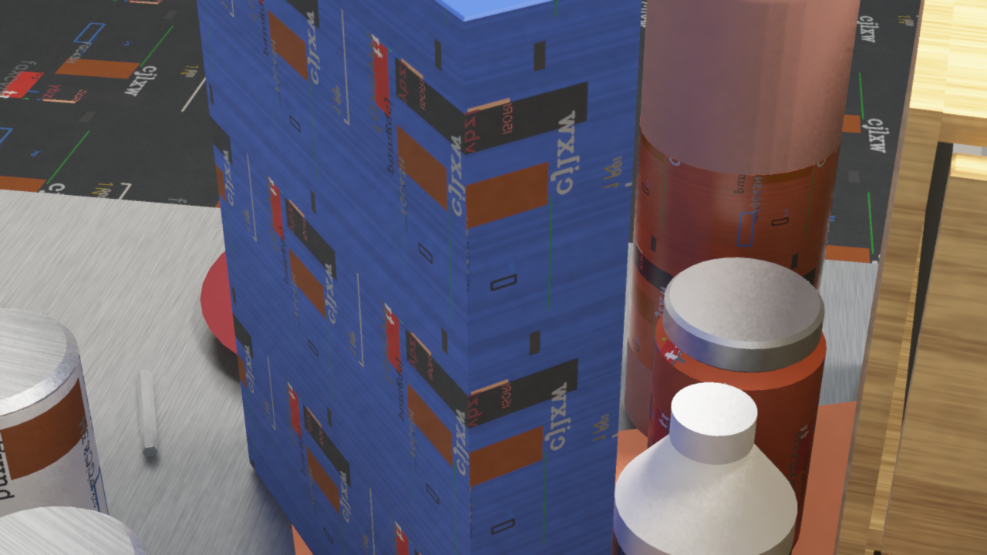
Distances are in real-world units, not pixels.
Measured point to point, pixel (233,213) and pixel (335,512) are 130 millimeters apart.
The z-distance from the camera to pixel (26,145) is 2295 millimeters.
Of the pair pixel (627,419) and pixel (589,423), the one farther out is pixel (627,419).
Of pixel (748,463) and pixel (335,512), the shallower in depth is pixel (748,463).
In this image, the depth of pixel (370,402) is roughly 560 millimeters.
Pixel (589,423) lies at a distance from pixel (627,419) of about 255 millimeters.
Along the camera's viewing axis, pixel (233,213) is 643 millimeters out.
